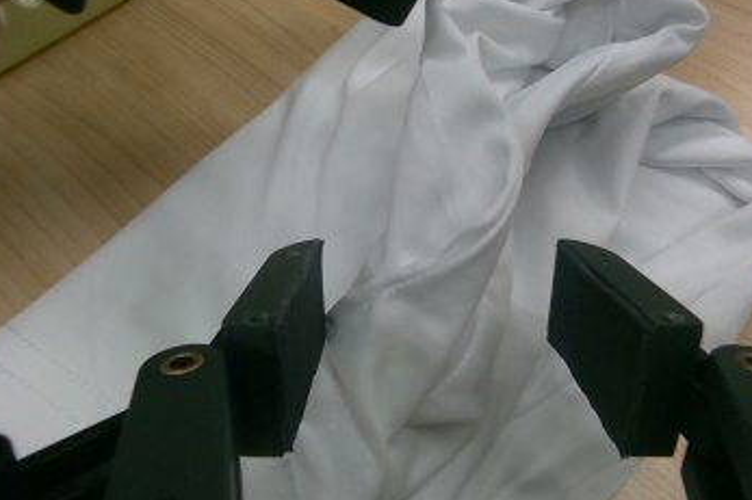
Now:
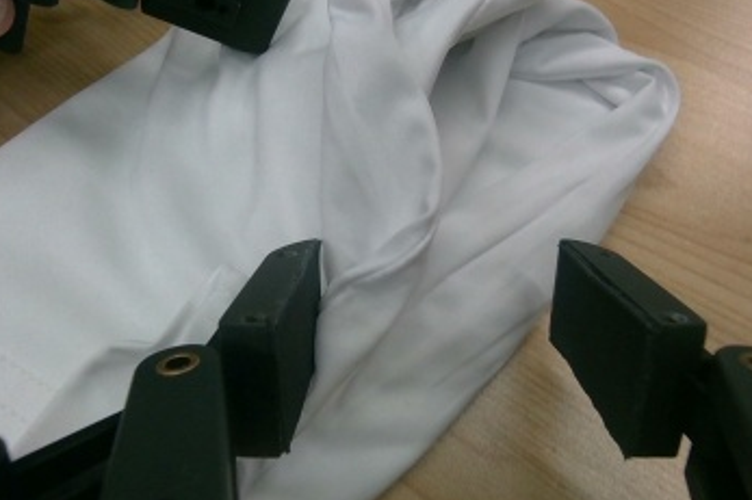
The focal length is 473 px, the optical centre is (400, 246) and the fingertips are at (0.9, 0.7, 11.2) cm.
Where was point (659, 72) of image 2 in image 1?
out of view
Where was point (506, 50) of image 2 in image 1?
[636, 136]
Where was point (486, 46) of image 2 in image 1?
[617, 130]
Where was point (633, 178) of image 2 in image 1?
out of view
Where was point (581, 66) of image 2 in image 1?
[704, 155]
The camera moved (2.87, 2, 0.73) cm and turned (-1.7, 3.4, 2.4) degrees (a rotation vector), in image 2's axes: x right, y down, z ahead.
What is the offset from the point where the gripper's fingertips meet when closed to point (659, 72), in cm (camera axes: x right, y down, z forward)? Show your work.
Match in image 1: out of view, so can't triangulate
Depth by eye ≈ 13.3 cm
Right of the camera = (x − centre x) × depth / focal length = (659 − 400) × 13.3 / 473 = 7.3 cm
Down from the camera = (y − centre y) × depth / focal length = (72 − 246) × 13.3 / 473 = -4.9 cm
Offset = (right, down, depth) − fingertips = (7.3, -4.9, 13.3) − (0.9, 0.7, 11.2) = (6.4, -5.6, 2.1) cm
Between the fingers? no
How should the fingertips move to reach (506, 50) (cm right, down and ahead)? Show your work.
Match in image 1: (636, 136)
Lens distortion: small
Corrected for the turn = (636, 136) rotated by (1.7, -3.4, -2.4) degrees = (599, 115)
Parallax in x = 599 − 506 = 93 px
Pixels from centre = 599 − 400 = 199 px
Depth = (focal length × move right − pixels from centre × move ahead) / parallax = (473 × 2.87 − 199 × 0.73) / 93 = (1357.51 − 145.27) / 93 = 1212.24 / 93 = 13.0 cm
Right of the camera = (x − centre x) × depth / focal length = (506 − 400) × 13.0 / 473 = 2.9 cm
Down from the camera = (y − centre y) × depth / focal length = (50 − 246) × 13.0 / 473 = -5.4 cm
Offset = (right, down, depth) − fingertips = (2.9, -5.4, 13.0) − (0.9, 0.7, 11.2) = (2.0, -6.1, 1.8) cm
Between the fingers? no
